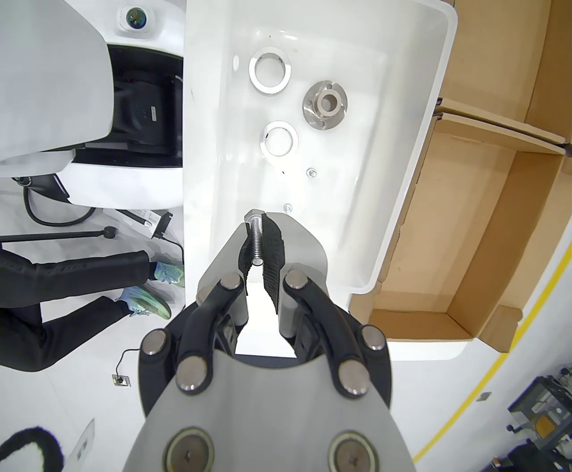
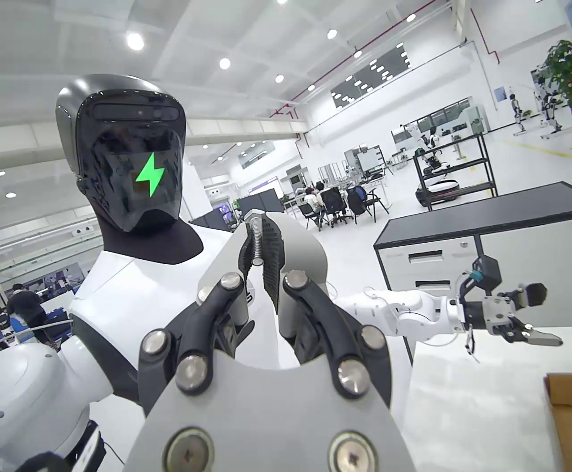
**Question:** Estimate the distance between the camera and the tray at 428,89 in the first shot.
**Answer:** 7.7 inches.

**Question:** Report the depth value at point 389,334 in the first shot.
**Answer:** 13.1 inches.

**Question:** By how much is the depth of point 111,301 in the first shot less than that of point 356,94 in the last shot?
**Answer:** 193.7 inches.

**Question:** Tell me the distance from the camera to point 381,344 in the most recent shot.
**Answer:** 2.6 inches.

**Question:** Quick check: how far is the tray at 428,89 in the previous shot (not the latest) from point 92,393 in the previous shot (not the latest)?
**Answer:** 95.2 inches.

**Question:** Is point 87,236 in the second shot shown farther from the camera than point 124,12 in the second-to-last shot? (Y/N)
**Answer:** Y.

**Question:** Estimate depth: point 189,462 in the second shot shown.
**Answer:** 1.7 inches.

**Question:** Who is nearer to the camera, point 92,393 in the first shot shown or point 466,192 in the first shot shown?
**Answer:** Point 466,192 in the first shot shown.

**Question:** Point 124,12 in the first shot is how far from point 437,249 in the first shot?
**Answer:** 31.8 inches.

